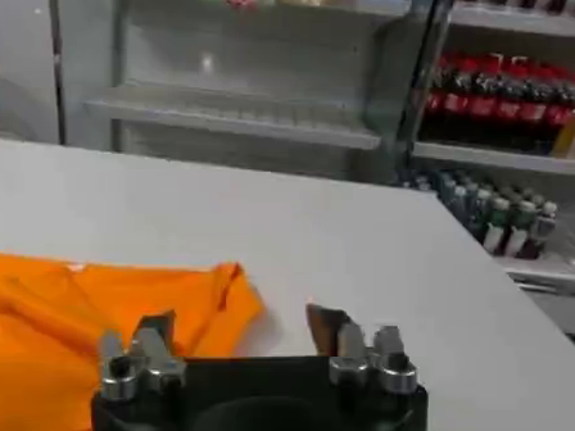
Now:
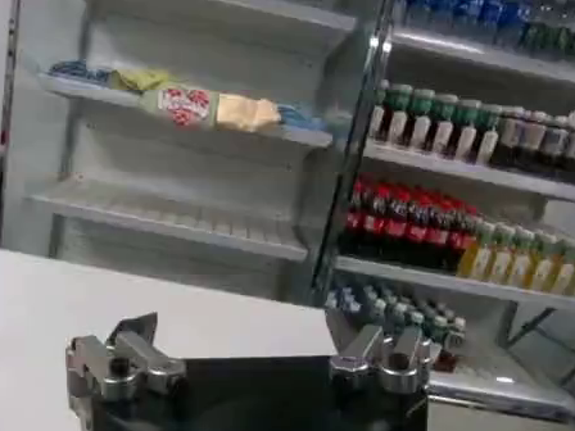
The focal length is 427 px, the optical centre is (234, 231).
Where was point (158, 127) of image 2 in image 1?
[209, 15]
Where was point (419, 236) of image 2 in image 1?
[510, 113]
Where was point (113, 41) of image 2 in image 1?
out of view
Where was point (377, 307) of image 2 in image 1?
[456, 194]
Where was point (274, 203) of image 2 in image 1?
[339, 91]
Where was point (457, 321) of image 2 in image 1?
[547, 206]
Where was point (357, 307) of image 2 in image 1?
[434, 196]
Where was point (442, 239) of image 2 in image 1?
[537, 115]
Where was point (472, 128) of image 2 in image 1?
out of view
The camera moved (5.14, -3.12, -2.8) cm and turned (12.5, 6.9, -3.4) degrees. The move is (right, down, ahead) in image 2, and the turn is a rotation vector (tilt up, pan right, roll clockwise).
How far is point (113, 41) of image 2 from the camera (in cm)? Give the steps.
In image 1: out of view, so can't triangulate
Depth ≈ 156.1 cm
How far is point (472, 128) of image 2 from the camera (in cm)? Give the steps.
In image 1: out of view, so can't triangulate
Depth ≈ 129.1 cm
